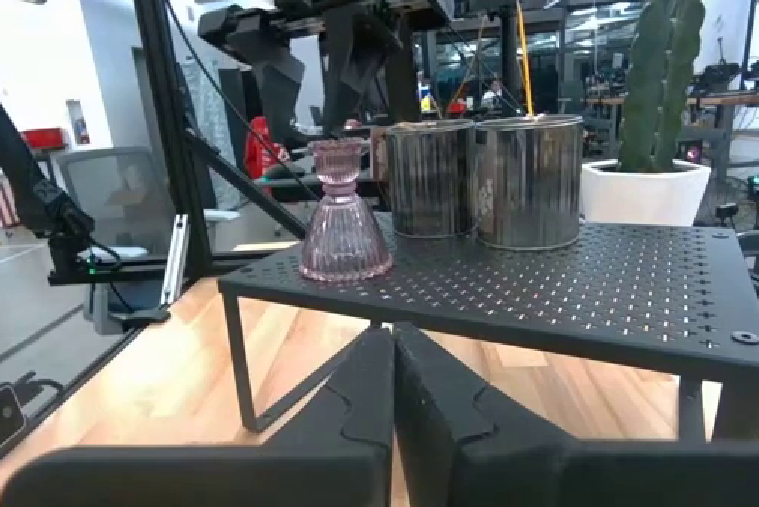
Prompt: How far is it, along the gripper's heading, from the fingertips to the black perforated tray at 639,300? [mm]
Response: 141

Prompt: Relative to the gripper, how far over to the left or right is the black perforated tray at 639,300? [mm] Count right as positive.
Response: 146

